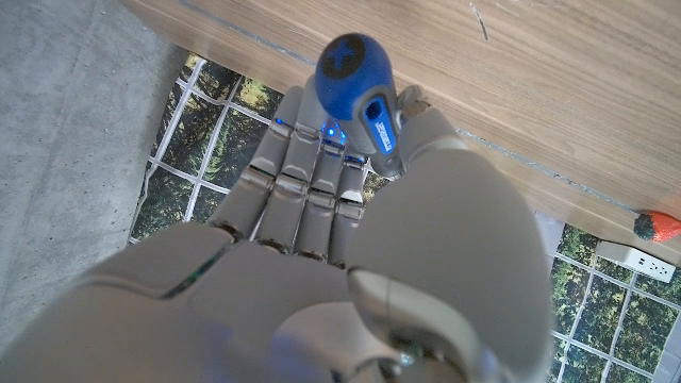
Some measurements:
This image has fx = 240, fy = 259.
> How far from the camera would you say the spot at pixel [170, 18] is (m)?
0.444
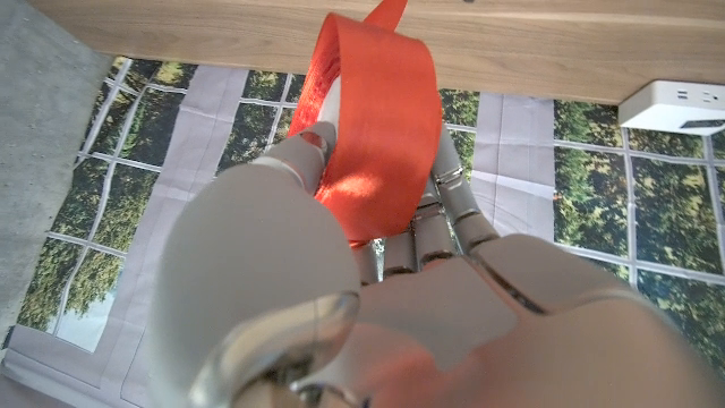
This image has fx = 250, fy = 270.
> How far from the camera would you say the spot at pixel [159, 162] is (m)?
0.628
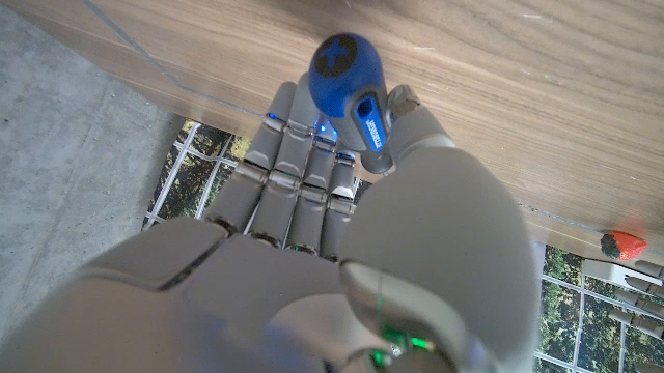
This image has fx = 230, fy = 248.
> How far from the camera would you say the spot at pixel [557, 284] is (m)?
0.680
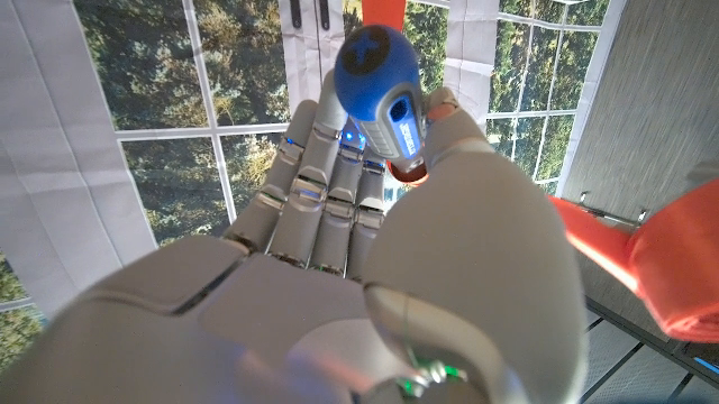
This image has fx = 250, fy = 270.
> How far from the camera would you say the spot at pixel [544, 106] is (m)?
0.718
